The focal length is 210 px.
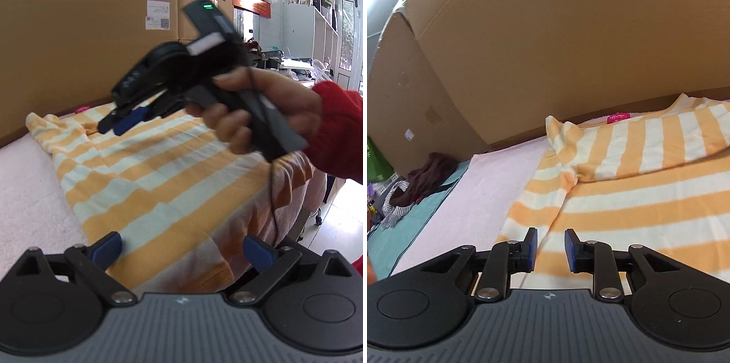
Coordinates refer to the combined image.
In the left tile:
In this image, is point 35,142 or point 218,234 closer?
point 218,234

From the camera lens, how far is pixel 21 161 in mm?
275

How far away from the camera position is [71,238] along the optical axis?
156 mm

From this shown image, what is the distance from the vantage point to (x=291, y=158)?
0.830 ft

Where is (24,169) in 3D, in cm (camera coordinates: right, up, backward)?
(-24.4, 2.1, -25.5)

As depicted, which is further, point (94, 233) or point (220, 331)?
point (94, 233)

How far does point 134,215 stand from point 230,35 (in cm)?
17.5

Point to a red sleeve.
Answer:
(351, 134)

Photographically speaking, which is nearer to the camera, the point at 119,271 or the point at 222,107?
the point at 119,271

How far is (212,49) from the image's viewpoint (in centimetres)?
15.2

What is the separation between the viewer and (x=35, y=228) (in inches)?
6.45

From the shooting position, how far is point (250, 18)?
0.71m

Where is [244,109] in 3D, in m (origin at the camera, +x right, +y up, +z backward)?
(0.055, 0.064, -0.170)

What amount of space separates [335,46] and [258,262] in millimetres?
2075

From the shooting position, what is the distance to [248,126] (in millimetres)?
175

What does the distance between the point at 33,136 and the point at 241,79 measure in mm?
388

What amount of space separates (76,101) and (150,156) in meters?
0.32

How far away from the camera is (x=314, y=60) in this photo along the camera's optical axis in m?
0.73
